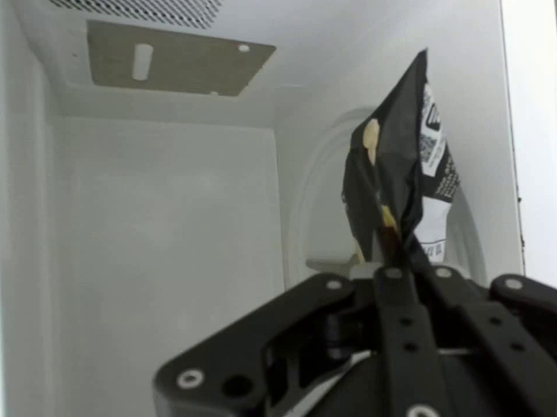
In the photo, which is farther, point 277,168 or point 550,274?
point 277,168

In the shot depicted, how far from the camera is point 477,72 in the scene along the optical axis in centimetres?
23.2

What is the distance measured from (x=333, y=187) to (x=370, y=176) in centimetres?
25.5

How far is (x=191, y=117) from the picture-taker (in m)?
0.48

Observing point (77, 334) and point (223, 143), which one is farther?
point (223, 143)

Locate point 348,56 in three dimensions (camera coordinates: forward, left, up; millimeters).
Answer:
(333, -56, 120)

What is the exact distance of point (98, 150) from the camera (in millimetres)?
467

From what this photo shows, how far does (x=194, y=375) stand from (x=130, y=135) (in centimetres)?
43.4

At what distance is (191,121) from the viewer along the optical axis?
495mm

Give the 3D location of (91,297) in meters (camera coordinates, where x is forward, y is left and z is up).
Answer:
(0.456, 0.191, -0.092)

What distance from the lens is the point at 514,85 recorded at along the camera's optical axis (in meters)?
0.21

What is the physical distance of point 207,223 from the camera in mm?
510

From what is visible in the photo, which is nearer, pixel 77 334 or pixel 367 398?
pixel 367 398

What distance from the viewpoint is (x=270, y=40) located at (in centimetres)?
30.1

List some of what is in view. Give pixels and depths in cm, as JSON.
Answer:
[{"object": "black packet", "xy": [396, 168], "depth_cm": 13.9}]

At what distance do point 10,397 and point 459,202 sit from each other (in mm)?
229

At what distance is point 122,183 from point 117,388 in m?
0.22

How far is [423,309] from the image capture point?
0.324ft
